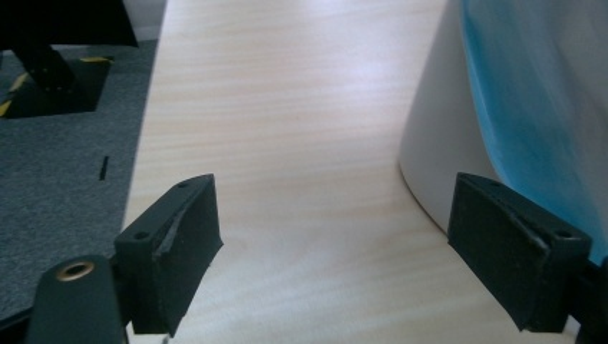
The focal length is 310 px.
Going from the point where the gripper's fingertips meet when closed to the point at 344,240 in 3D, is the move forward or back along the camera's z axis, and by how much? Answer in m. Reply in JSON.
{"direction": "forward", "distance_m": 0.072}

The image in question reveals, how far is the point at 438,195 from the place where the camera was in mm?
181

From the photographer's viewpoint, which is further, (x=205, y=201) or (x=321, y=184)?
(x=321, y=184)

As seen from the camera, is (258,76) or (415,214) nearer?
(415,214)

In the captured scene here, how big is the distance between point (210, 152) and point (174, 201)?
145mm

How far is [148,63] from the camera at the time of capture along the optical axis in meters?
1.40

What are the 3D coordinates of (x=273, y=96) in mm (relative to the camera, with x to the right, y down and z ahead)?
(-26, -62, 257)

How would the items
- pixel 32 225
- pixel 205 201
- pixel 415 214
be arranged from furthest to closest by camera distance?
1. pixel 32 225
2. pixel 415 214
3. pixel 205 201

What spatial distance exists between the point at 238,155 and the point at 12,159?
129.1 centimetres

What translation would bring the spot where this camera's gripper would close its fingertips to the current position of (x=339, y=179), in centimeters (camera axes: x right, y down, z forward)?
(1.4, -0.2, 9.7)

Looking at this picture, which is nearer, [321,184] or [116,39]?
[321,184]

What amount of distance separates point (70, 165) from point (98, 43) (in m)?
0.46

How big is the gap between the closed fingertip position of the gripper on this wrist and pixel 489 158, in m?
0.07

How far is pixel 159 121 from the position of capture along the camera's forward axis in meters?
0.24

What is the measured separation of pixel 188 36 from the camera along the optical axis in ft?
1.01

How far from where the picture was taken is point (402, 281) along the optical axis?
173 mm

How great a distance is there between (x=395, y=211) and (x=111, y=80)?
1490mm

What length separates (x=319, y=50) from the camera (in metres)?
0.30

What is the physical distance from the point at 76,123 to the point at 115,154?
0.24m

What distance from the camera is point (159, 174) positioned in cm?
21.0

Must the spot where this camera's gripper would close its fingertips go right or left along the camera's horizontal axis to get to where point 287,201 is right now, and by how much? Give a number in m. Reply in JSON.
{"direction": "left", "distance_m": 0.020}

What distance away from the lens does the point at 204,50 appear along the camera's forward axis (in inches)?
11.58

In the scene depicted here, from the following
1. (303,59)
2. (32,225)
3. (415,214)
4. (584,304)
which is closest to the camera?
(584,304)

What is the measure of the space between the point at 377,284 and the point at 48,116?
1479 mm

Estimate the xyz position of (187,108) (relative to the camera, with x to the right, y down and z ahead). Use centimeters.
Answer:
(-9.3, -5.1, 24.6)

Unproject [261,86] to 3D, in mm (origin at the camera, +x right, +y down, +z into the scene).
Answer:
(-36, -73, 264)

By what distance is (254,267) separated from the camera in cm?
17.5
